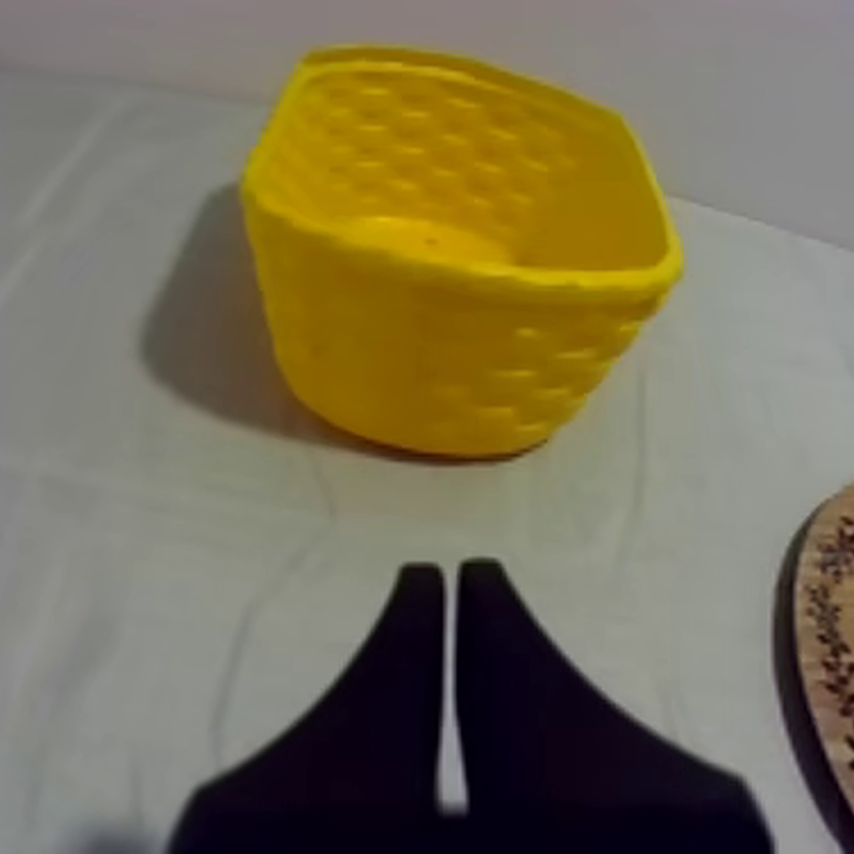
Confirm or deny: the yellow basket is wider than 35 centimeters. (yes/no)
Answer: No.
